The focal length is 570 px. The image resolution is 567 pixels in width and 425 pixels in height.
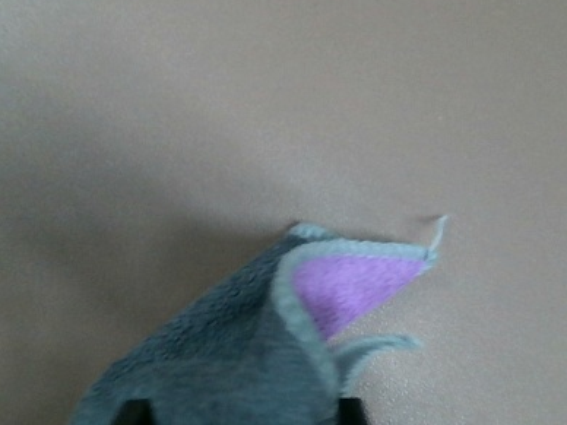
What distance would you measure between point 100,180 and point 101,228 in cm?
1.7

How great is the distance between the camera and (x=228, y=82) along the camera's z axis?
7.96 inches

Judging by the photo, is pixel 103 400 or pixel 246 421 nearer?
pixel 246 421

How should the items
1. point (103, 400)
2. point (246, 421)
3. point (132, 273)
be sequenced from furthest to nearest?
point (132, 273), point (103, 400), point (246, 421)

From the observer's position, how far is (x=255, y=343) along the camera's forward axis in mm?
154

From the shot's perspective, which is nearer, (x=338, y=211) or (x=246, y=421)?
(x=246, y=421)

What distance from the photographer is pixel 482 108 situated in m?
0.212

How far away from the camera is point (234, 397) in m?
0.146

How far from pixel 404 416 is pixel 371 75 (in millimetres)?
124

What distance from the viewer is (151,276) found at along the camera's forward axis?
0.637 ft

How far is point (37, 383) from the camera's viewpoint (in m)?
0.187

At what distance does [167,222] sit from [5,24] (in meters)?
0.089

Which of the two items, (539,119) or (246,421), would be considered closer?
(246,421)

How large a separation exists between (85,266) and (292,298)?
0.080m

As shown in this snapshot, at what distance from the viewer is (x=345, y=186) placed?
0.669 ft

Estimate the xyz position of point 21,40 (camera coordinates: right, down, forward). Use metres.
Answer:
(-0.091, -0.060, 0.195)

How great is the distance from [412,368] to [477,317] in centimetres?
3.0

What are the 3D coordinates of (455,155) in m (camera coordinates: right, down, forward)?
(0.064, -0.021, 0.209)

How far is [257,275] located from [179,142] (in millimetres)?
56

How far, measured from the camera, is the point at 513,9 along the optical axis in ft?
0.712

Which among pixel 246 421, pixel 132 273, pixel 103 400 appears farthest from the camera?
pixel 132 273

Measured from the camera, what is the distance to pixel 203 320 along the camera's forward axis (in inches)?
6.94

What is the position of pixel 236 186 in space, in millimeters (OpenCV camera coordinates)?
(-17, -9, 200)
